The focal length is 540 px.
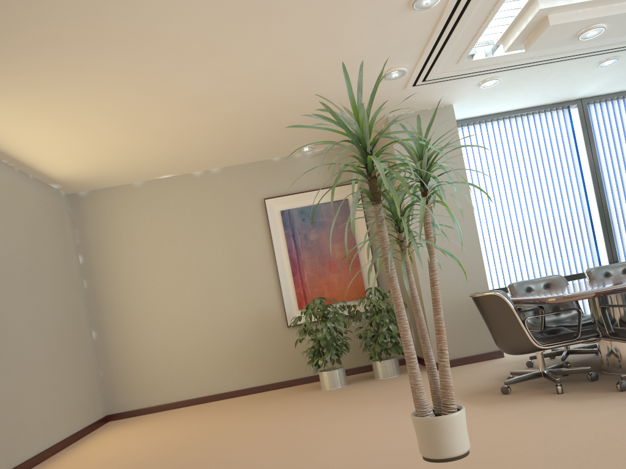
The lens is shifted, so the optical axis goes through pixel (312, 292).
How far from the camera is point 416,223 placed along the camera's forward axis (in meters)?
6.32

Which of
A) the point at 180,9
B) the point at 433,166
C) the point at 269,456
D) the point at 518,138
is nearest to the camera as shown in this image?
the point at 433,166

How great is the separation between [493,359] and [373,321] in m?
1.46

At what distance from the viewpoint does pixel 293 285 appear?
7.16 m

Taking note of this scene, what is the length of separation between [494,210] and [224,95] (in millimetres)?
3959

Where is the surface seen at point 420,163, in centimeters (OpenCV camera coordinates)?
(49, -59, 247)

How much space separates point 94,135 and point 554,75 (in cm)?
498

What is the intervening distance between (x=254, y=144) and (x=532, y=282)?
3.54m

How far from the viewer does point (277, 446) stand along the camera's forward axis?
13.4 ft

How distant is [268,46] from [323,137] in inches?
101

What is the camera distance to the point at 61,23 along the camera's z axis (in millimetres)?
3397

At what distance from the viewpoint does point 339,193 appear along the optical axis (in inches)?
284

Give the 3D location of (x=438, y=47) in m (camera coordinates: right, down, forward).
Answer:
(1.10, -2.14, 4.73)

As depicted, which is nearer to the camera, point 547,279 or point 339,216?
point 547,279

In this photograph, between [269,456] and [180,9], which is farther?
[269,456]

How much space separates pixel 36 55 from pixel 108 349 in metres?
4.20

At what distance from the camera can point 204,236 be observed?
7167 millimetres

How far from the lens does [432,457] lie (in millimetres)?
2459

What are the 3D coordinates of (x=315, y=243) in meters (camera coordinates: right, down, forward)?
(0.04, -0.64, 7.17)

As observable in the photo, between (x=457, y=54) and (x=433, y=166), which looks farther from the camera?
(x=457, y=54)

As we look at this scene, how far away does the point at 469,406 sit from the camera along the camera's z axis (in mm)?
4227

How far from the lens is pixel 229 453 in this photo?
4.15 meters

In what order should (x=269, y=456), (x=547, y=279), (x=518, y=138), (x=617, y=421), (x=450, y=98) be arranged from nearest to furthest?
(x=617, y=421)
(x=269, y=456)
(x=547, y=279)
(x=450, y=98)
(x=518, y=138)
